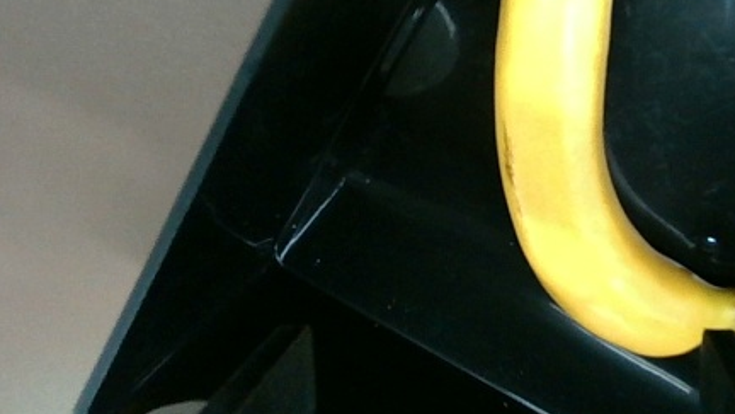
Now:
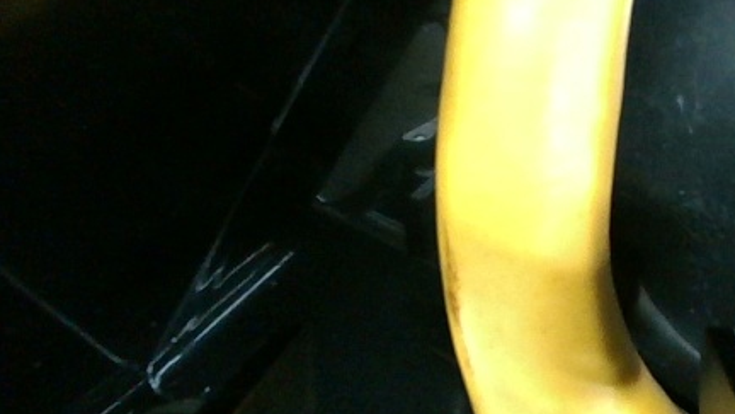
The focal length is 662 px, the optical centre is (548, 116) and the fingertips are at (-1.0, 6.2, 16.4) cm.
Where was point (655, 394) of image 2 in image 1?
[634, 233]
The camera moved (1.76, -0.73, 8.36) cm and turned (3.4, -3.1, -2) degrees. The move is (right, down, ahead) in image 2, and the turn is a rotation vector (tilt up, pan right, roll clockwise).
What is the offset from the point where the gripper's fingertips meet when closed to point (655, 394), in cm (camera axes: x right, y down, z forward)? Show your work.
In image 1: (634, 233)
Lens distortion: small
Corrected for the turn = (634, 233) rotated by (-3.4, 3.1, 2) degrees = (667, 279)
Parallax in y = 279 - 394 = -115 px
Pixels from centre = 279 - 116 = 163 px
Depth = (focal length * move down - pixels from centre * move ahead) / parallax = (662 * (-0.73) - 163 * 8.36) / (-115) = (-483.26 - 1362.68) / (-115) = -1845.94 / (-115) = 16.1 cm
Right of the camera = (x - centre x) * depth / focal length = (655 - 548) * 16.1 / 662 = 2.6 cm
Down from the camera = (y - centre y) * depth / focal length = (394 - 116) * 16.1 / 662 = 6.8 cm
From the fingertips = (right, down, depth) - fingertips = (2.6, 6.8, 16.1) - (-1.0, 6.2, 16.4) = (3.6, 0.6, -0.3) cm
Would closing now pinch that exact spot? maybe
